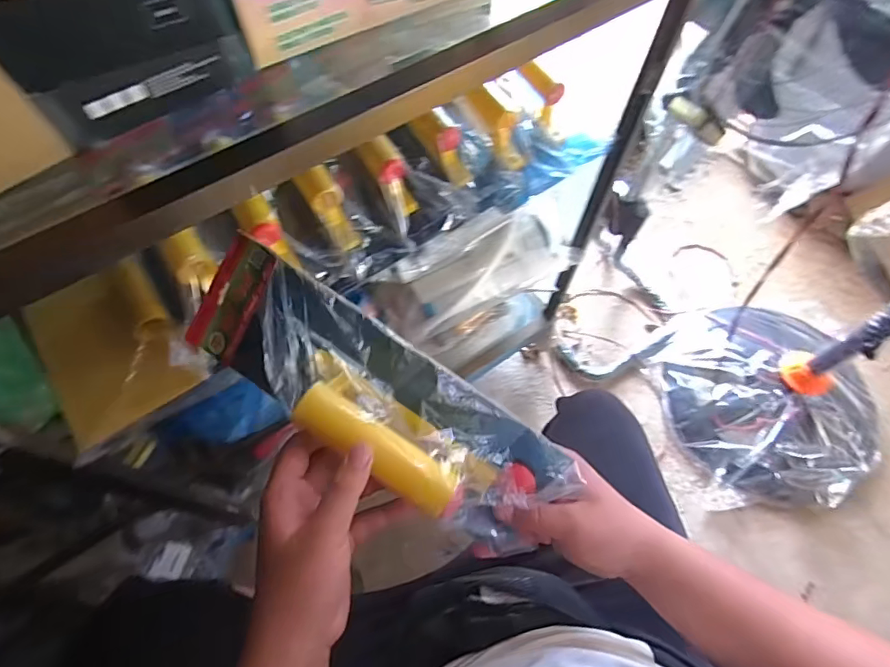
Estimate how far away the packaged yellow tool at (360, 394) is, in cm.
39.6
